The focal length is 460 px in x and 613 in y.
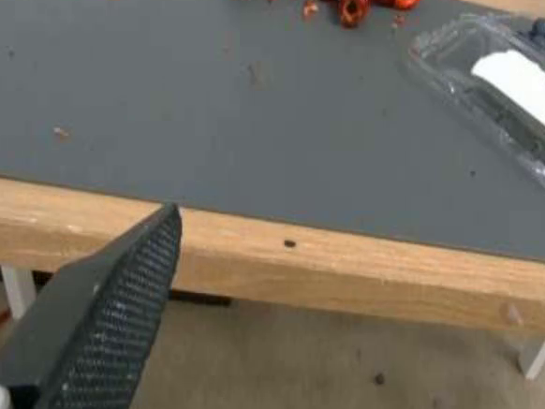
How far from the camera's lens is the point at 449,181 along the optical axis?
27.9 cm

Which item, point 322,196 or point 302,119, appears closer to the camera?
point 322,196

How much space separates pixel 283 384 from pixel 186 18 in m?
0.824

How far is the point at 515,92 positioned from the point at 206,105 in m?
0.231

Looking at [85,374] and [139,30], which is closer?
[85,374]

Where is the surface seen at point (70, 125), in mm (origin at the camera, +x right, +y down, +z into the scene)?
(-110, -33, 265)

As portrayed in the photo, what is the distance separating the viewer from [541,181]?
0.291m

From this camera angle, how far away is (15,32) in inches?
12.79

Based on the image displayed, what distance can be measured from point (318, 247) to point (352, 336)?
1.009 m

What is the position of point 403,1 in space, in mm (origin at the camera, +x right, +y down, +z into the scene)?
(144, -168, 481)

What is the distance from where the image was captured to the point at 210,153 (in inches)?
10.42

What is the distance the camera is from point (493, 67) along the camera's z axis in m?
0.349

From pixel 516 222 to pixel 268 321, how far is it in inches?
38.21

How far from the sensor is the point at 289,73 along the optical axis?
1.128 ft

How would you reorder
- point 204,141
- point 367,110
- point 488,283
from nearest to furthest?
point 488,283
point 204,141
point 367,110

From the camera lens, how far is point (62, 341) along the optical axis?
79mm

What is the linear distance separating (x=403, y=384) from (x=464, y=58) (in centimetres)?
85.2

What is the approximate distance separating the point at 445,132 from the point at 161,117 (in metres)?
0.195

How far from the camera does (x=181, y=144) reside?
10.49 inches

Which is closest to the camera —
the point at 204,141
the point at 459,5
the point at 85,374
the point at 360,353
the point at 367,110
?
the point at 85,374

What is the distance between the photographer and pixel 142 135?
0.268 m

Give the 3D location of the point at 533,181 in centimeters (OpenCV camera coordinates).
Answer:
(17.9, -1.1, 29.3)

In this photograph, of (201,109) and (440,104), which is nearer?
(201,109)
